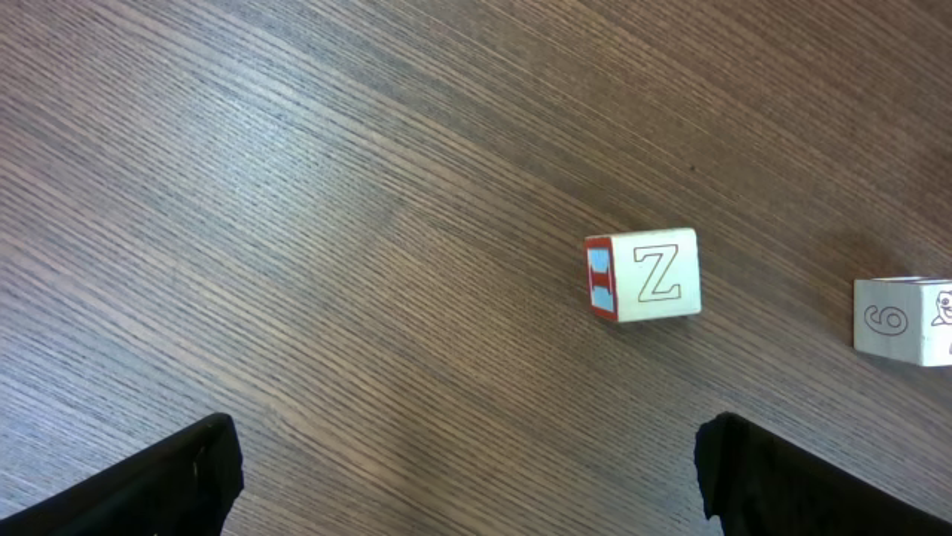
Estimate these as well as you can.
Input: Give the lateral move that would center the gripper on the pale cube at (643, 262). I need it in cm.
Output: right by 5.6cm
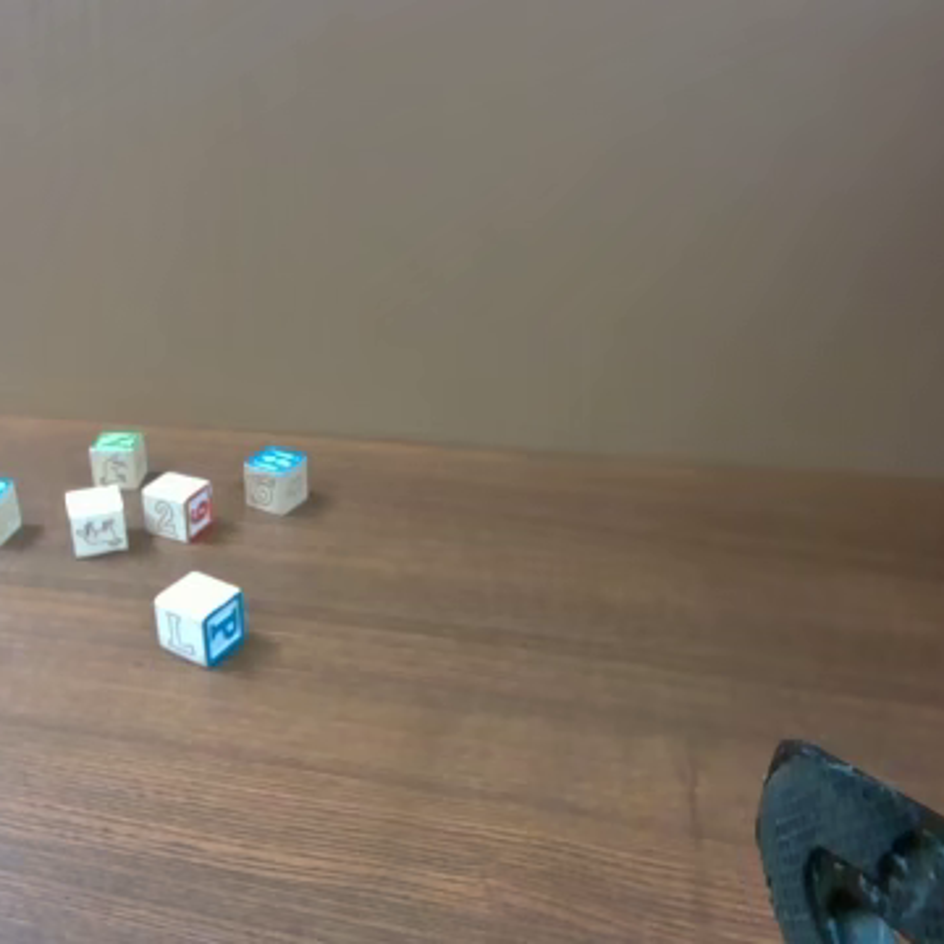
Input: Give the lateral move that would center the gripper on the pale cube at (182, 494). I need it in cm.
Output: left by 10.3cm
